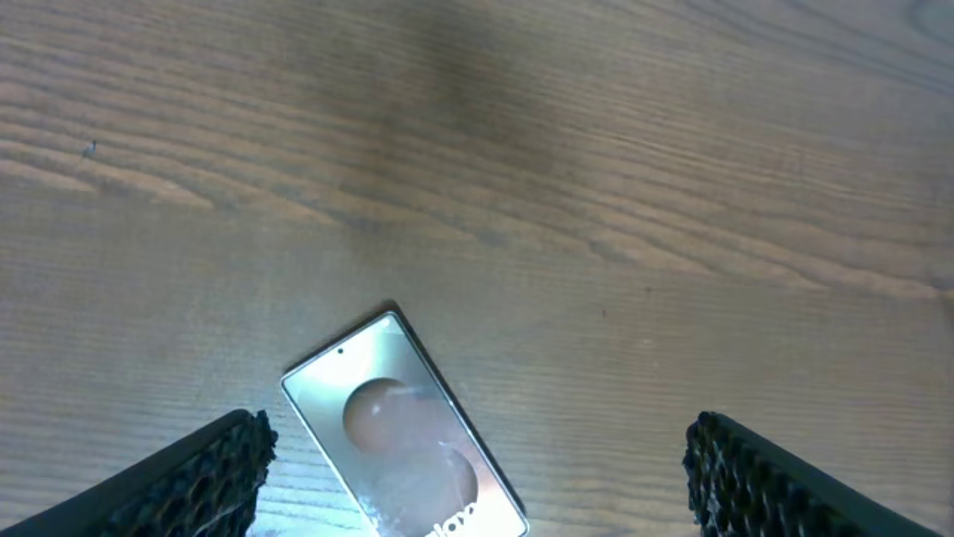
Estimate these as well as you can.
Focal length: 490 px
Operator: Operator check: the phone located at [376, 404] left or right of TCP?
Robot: left
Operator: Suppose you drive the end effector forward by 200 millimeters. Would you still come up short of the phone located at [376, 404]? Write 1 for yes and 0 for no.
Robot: 0
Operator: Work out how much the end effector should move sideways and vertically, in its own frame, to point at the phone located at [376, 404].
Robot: 61 millimeters left, 126 millimeters down
